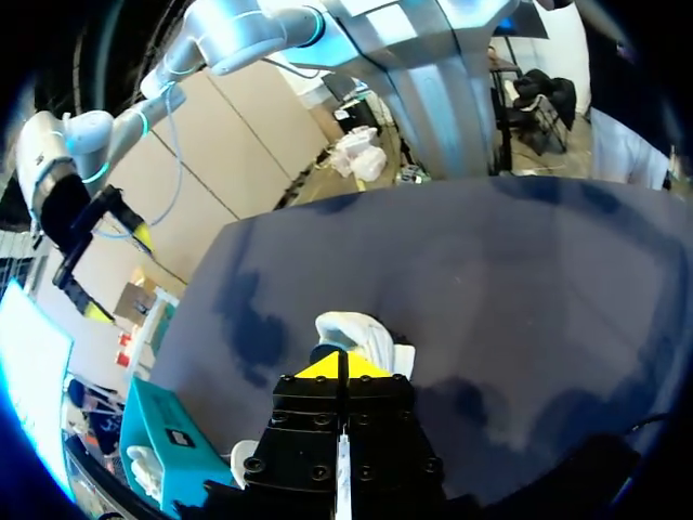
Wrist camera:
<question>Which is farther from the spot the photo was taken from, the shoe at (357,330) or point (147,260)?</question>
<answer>It would be point (147,260).</answer>
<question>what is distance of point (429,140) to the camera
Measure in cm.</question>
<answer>Around 61.1cm.</answer>
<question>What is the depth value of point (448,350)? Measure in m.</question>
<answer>The camera is 0.239m from point (448,350).</answer>
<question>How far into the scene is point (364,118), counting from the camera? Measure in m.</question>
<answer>That's 2.216m.</answer>
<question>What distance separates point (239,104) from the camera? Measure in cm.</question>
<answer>Depth: 176.3cm.</answer>
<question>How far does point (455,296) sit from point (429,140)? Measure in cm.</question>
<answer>That's roughly 56.4cm.</answer>
